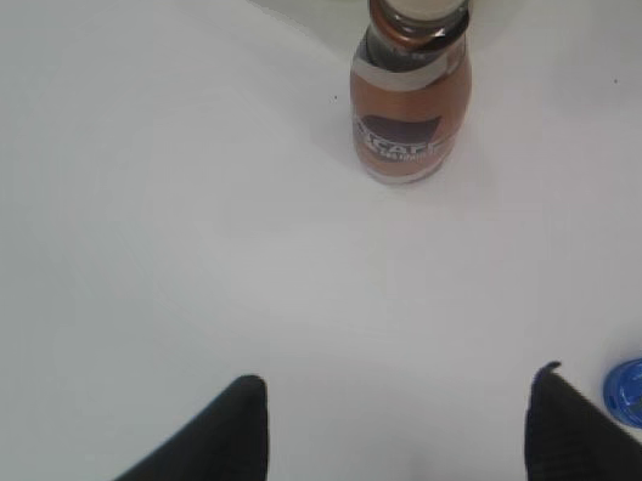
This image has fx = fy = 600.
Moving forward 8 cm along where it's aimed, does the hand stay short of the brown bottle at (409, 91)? yep
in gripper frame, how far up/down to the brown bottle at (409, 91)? 4.9 cm up
